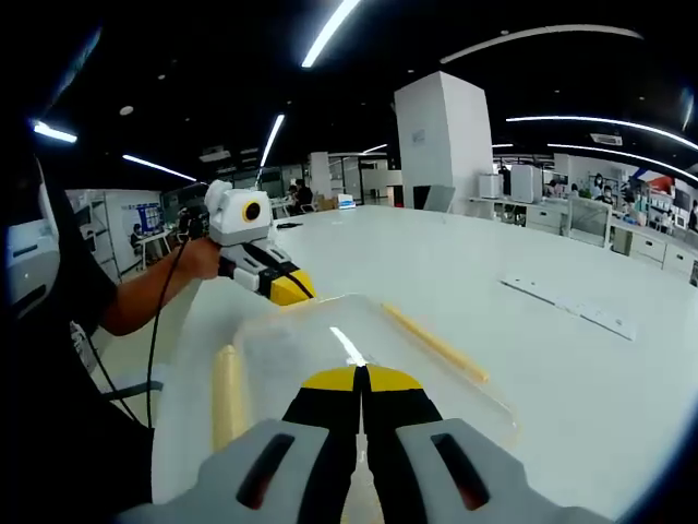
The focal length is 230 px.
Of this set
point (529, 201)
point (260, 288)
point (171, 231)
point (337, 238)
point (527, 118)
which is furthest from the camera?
point (171, 231)

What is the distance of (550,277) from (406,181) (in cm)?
344.2

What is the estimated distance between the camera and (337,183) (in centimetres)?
606.9

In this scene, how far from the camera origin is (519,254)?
1.713 feet

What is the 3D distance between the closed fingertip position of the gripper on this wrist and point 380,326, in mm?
185

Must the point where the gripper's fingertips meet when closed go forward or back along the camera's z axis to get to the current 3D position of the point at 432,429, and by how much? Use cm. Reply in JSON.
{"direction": "back", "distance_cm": 7.3}

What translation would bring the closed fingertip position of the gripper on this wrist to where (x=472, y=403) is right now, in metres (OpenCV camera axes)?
(0.092, 0.074, 0.041)

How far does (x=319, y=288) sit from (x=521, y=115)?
5.57 m

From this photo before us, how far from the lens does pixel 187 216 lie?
4.43 meters

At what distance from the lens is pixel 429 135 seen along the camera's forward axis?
2.81 meters

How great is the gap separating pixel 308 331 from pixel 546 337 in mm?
335

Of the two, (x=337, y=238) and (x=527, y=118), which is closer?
(x=337, y=238)

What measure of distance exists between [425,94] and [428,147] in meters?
0.86

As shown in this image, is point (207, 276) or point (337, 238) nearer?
point (207, 276)

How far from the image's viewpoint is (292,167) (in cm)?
571.3

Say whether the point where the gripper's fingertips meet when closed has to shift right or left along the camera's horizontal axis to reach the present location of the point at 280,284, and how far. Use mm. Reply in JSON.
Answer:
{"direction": "left", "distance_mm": 98}

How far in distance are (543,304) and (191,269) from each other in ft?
1.80

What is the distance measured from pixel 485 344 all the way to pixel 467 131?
3.39 meters

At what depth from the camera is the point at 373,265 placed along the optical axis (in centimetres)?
54.0

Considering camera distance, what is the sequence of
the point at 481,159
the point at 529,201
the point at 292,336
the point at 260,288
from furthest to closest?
1. the point at 481,159
2. the point at 529,201
3. the point at 292,336
4. the point at 260,288

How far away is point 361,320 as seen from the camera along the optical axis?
0.33 meters

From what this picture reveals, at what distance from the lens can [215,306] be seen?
39.2 centimetres

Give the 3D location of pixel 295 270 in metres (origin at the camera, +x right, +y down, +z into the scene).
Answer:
(-0.079, 0.006, 0.263)

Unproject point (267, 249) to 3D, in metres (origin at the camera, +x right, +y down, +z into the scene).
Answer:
(-0.123, -0.021, 0.281)

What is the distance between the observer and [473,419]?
0.496 feet

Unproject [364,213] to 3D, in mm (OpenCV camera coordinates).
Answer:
(18, -347, 1510)

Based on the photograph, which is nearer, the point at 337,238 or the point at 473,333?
the point at 473,333
